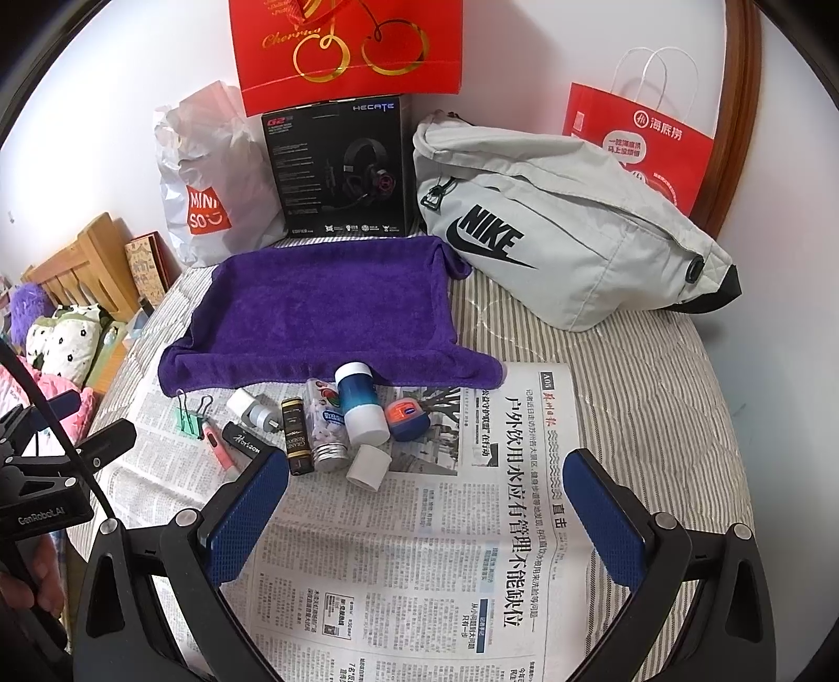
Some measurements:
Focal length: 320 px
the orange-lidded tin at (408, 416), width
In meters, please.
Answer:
0.035 meters
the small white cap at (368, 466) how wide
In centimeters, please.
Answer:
2.8 centimeters
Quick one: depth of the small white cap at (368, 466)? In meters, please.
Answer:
0.241 meters
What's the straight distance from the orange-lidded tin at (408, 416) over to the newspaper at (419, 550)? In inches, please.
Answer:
4.5 inches
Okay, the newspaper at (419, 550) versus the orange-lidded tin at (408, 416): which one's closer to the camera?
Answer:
The newspaper
